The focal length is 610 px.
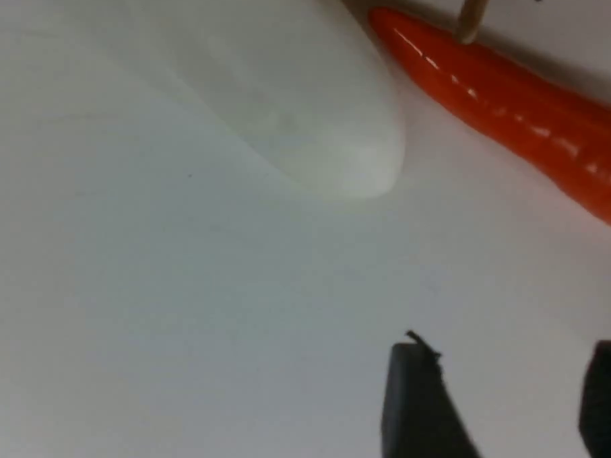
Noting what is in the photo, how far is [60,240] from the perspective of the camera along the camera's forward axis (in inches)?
8.79

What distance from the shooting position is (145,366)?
9.02 inches

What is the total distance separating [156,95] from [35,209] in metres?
0.062

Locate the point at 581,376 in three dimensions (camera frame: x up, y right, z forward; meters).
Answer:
(-0.062, 0.116, 0.264)

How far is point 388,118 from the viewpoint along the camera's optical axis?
0.770ft

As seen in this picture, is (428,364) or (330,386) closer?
(428,364)

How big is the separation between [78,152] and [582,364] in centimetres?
22.3

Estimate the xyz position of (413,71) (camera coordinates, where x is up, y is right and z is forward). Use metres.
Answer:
(0.060, 0.041, 0.236)

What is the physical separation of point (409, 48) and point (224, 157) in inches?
3.19

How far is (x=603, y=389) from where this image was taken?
0.115 metres

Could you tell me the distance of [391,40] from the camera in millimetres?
235

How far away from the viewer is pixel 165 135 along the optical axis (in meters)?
0.231

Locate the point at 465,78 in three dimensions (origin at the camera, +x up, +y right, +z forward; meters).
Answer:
(0.056, 0.059, 0.231)

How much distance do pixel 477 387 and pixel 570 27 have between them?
156mm

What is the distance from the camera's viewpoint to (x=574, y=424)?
264mm

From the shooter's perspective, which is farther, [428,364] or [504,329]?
[504,329]

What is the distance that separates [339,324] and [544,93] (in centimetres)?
11.6

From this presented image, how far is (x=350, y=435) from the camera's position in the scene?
0.245m

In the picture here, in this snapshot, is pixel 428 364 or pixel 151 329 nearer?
pixel 428 364

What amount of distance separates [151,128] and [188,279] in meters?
0.060

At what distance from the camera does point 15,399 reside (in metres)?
0.220
